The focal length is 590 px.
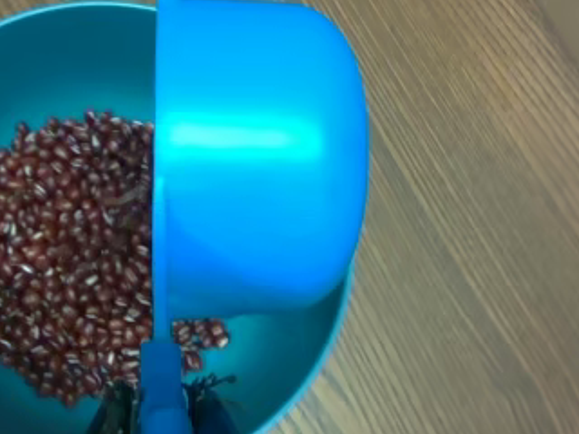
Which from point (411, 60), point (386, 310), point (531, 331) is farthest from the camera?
point (411, 60)

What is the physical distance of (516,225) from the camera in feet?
1.227

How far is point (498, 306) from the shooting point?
354 millimetres

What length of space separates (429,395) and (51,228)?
21.3 centimetres

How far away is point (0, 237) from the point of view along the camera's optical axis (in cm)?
22.2

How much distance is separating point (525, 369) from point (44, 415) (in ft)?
0.847

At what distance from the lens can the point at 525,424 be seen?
0.340m

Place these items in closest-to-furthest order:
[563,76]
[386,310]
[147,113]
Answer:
[147,113] → [386,310] → [563,76]

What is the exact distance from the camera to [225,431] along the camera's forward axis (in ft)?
0.247

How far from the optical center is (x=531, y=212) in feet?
1.247

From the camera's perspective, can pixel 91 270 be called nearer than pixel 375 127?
Yes

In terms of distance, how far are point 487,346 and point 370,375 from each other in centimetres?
7.2

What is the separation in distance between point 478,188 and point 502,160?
0.027m

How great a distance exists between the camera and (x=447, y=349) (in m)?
0.336

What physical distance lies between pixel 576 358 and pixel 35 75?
1.063ft

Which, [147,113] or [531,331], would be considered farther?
[531,331]

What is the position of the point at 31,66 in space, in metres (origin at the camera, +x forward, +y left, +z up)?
(0.218, 0.102, 0.060)

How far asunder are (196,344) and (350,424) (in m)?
0.106

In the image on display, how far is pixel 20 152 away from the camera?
9.19 inches

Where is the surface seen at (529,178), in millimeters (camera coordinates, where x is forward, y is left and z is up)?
(387, -142, 24)

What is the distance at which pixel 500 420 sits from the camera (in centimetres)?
33.5

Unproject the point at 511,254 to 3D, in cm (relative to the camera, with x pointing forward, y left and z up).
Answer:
(36.7, -12.4, -2.1)

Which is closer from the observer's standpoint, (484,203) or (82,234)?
(82,234)
